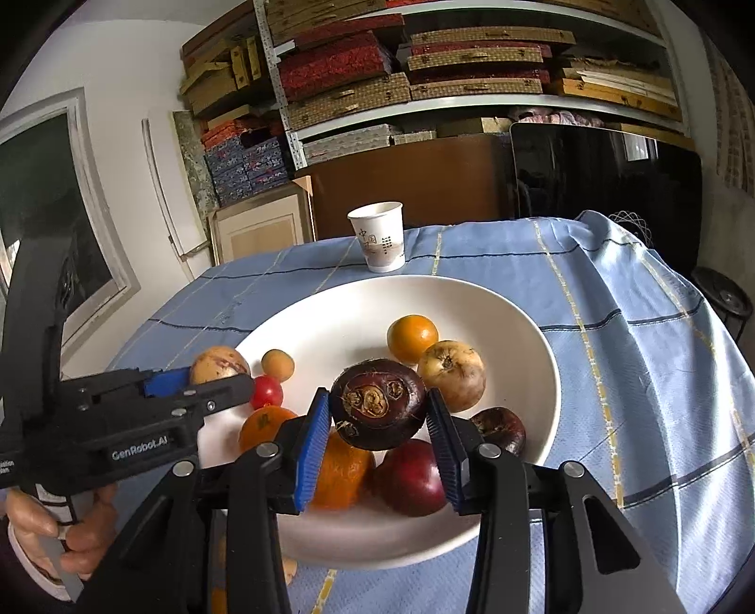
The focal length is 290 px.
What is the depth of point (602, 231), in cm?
33.6
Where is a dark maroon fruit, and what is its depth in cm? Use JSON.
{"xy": [499, 425], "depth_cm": 13.8}
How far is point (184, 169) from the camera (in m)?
1.160
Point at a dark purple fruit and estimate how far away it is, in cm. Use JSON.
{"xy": [378, 410], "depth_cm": 10.7}
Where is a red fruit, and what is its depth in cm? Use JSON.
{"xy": [407, 478], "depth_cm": 11.8}
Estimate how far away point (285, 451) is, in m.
0.077
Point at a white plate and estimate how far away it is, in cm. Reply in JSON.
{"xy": [334, 329], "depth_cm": 28.3}
